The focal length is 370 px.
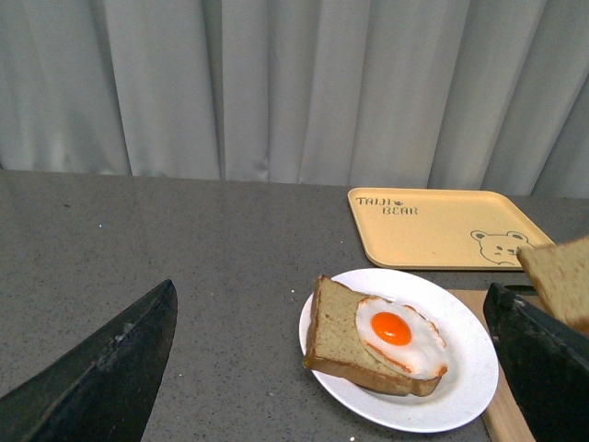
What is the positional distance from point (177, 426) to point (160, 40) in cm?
55.1

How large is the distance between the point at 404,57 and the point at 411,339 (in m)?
0.45

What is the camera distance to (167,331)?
92 millimetres

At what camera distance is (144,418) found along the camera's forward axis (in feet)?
0.27

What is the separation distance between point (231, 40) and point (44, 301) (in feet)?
1.48

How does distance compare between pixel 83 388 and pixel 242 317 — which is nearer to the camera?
pixel 83 388

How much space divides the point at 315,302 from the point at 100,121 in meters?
0.54

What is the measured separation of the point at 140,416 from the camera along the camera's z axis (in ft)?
0.27

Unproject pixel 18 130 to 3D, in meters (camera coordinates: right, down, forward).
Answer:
(-0.515, -0.180, 0.681)

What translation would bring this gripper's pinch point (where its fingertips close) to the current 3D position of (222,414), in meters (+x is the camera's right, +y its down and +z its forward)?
(-0.076, 0.153, 0.231)

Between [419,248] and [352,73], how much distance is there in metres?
0.30

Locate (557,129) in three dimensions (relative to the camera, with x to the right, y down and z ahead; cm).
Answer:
(48.6, -17.9, 67.2)

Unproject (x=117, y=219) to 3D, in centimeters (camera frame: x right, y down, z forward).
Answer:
(-28.8, -1.1, 59.5)

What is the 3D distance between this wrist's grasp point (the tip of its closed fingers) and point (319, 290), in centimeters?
30.7

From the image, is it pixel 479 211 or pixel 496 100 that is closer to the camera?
pixel 496 100

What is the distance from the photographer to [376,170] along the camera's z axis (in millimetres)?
710

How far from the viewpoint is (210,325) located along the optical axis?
1.373 feet

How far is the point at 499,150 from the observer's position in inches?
28.03

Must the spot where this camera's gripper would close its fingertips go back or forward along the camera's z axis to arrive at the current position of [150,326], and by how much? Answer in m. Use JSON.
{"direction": "back", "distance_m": 0.020}

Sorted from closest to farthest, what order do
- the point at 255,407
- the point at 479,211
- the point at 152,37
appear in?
the point at 255,407, the point at 152,37, the point at 479,211

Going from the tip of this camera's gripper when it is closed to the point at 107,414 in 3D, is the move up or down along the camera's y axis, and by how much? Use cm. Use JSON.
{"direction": "down", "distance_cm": 1.7}

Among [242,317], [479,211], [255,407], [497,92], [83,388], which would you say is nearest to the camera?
[83,388]

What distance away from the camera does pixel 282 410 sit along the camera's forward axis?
339mm

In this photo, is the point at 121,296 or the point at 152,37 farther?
the point at 152,37

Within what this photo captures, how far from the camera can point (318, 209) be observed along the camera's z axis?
658mm

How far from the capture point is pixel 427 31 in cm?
57.1

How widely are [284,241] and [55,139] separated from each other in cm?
49.4
